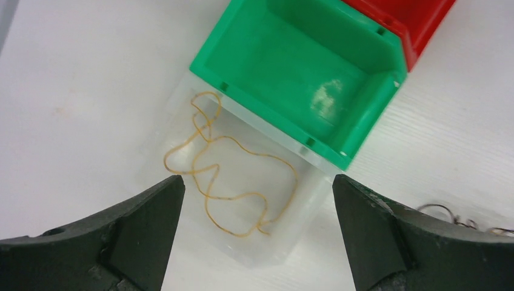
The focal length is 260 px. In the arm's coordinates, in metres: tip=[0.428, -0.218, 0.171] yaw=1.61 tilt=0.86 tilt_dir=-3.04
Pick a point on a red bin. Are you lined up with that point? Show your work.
Red bin: pixel (411, 17)
Where the gripper would land if lowered vertically: (268, 158)
Gap right in the picture ≈ 0.155 m
Gap up in the picture ≈ 0.153 m
Picture right, in the arm's axes = (cos(yaw), sin(yaw)) = (cos(1.61), sin(1.61)) = (-0.039, 0.999)
Picture up, in the arm's axes = (-sin(yaw), cos(yaw)) = (-0.999, -0.039)
Move = gap right × picture right + gap up × picture up = 0.155 × (-0.039, 0.999) + 0.153 × (-0.999, -0.039) = (-0.159, 0.149) m
Goal = tip + move = (0.428, -0.218) + (-0.159, 0.149) = (0.269, -0.069) m
Length of the move = √((-0.159)² + 0.149²) = 0.218 m
Lined up (within 0.02 m)? 0.218 ≥ 0.02, so no
